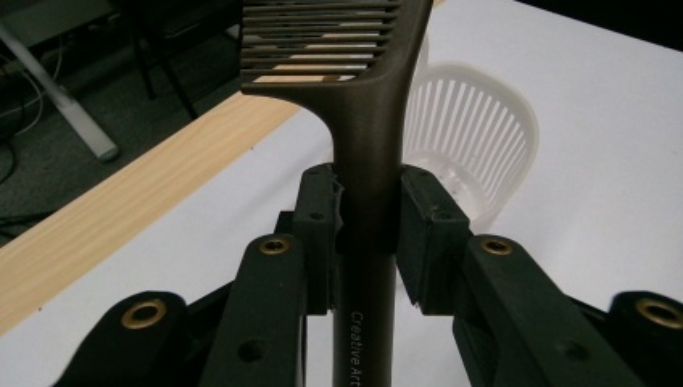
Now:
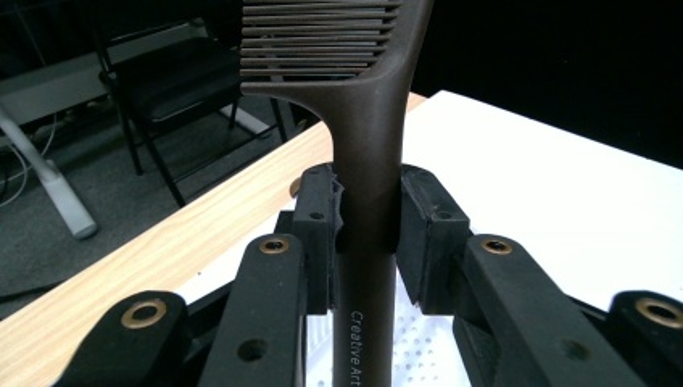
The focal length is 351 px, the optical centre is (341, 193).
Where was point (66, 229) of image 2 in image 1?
[90, 153]
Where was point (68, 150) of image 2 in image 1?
[78, 75]
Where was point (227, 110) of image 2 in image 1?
[234, 32]
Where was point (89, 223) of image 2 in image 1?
[111, 146]
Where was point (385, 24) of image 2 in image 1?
moved
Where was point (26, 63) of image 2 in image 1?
out of view
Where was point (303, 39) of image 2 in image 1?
moved
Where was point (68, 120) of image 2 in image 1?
[71, 44]
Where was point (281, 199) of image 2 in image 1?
hidden
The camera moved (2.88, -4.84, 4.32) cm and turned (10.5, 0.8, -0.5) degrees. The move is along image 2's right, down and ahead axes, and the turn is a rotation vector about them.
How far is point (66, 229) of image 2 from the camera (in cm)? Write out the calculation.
In image 1: (90, 153)
Lens distortion: small
Corrected for the turn = (90, 153) rotated by (-10.5, -0.8, 0.5) degrees = (84, 215)
Shift in x = 84 - 66 = 18 px
Pixels from centre = 84 - 341 = -257 px
Depth = (focal length * move right - pixels from centre * move ahead) / shift = (351 * 2.88 - (-257) * 4.32) / 18 = (1010.88 - (-1110.24)) / 18 = 2121.12 / 18 = 117.8 cm
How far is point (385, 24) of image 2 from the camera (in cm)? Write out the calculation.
In image 1: it moved, so can't triangulate
Depth ≈ 9.1 cm
